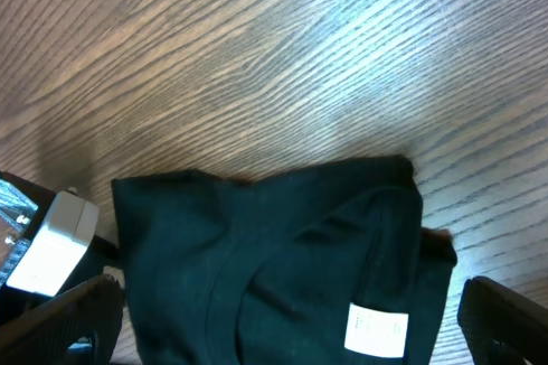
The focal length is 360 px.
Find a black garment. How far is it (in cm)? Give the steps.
Position in the image: (253, 258)
Opposite edges: (126, 277), (454, 257)
Apparent size = √((454 − 126)² + (277 − 257)²) = 329 px
True size ≈ 23.6 cm
Distance = focal length × true size / apparent size = 360 × 23.6 / 329 = 25.8 cm
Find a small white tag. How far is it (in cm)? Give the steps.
Position in the image: (377, 327)
Opposite edges: (347, 327), (405, 337)
Apparent size = √((405 − 347)² + (337 − 327)²) = 59 px
True size ≈ 3.4 cm
Distance = focal length × true size / apparent size = 360 × 3.4 / 59 = 20.7 cm
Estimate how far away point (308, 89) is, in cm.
22.6
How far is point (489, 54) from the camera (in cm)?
19.1
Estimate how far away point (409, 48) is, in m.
0.202
